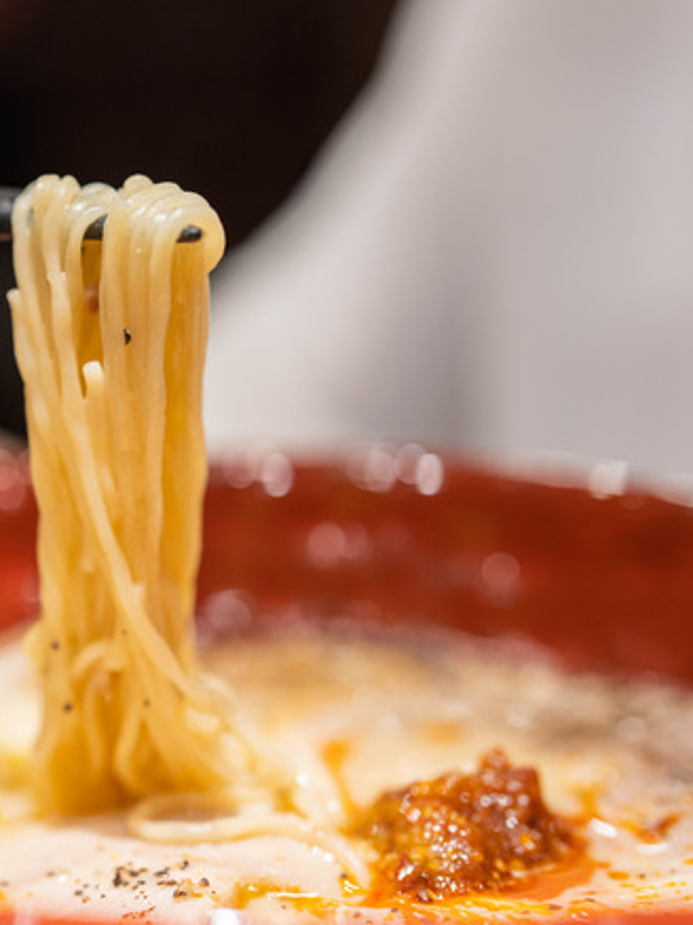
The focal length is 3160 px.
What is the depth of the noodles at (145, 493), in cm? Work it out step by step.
Endpoints: (136, 174), (166, 808)
Real span ≈ 9.5 cm
Apparent span = √((166 - 136)² + (808 - 174)²) = 635 px
Distance from the camera = focal length · real span / apparent span = 3160 · 9.5 / 635 = 47.3 cm
